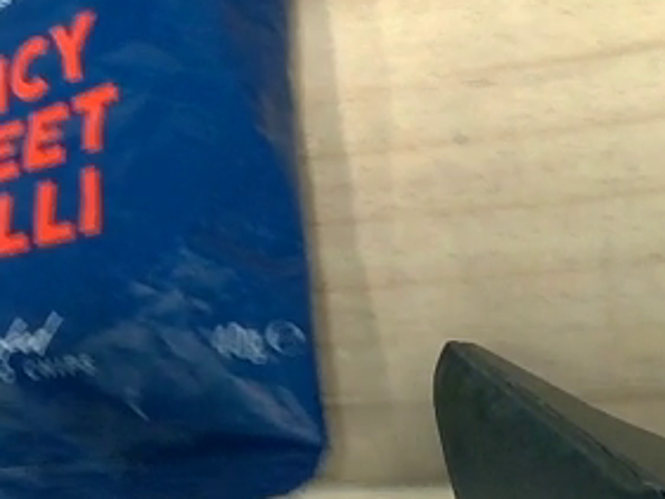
* **far object the spot at [252, 261] vs the spot at [521, 20]:** the spot at [521, 20]
* **foreground pick, the spot at [102, 445] vs the spot at [493, 485]:** the spot at [493, 485]
* **lens-to-spot at [169, 410] distance:** 0.147 m
* **range to the spot at [379, 422]:** 0.160 m
